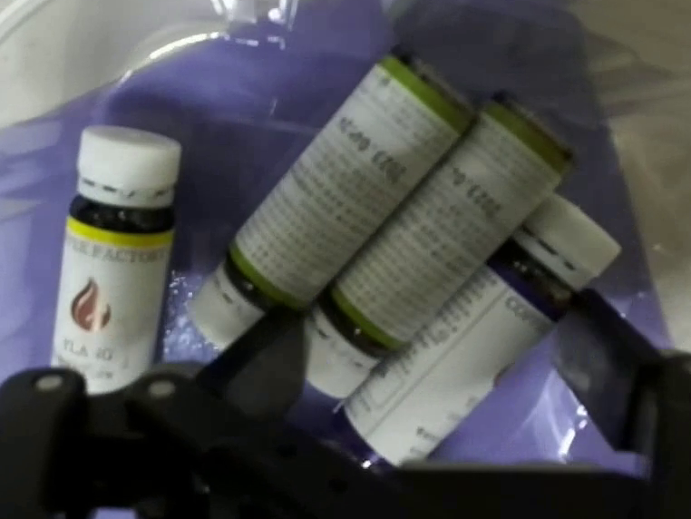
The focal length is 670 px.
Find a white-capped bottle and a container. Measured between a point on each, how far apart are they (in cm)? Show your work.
White-capped bottle: pixel (428, 386), depth ≈ 15.8 cm
Container: pixel (194, 28), depth ≈ 15.6 cm
Offset in the image plane ≈ 10.1 cm
Depth offset = 15.8 - 15.6 = 0.2 cm
Total distance = sqrt(offset in the image plane^2 + depth offset^2) = sqrt(10.1^2 + 0.2^2) = 10.1 cm
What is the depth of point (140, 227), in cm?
14.3
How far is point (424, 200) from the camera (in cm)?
14.7
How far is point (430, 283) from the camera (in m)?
0.151
